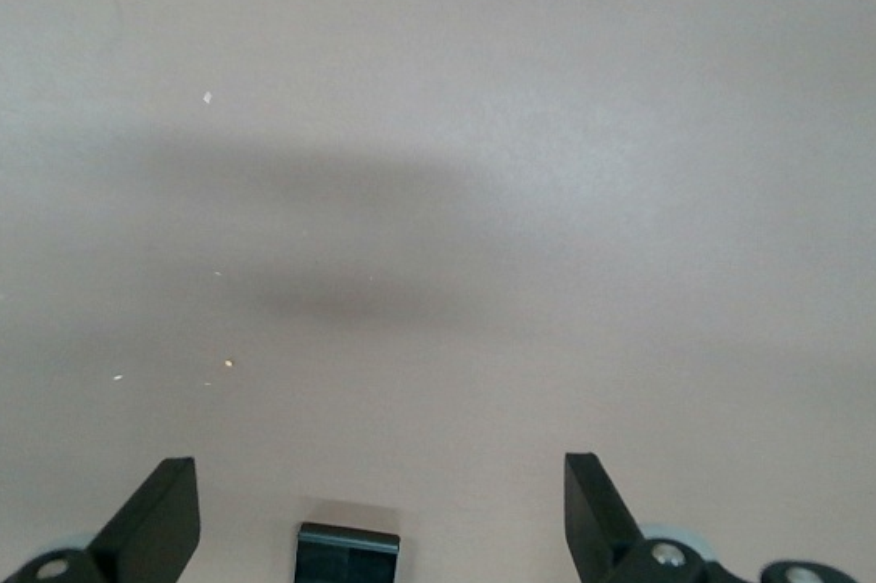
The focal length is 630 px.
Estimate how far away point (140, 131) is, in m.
0.42
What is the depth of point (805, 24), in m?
0.40
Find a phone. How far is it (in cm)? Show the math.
Location: (345, 570)
Endpoints: (294, 572), (394, 581)
Span in the image = √((394 - 294)² + (581 - 572)²) = 100 px
Physical span ≈ 7.1 cm
Distance = focal length · physical span / span in the image = 630 · 7.1 / 100 = 44.7 cm
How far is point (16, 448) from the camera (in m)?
0.45
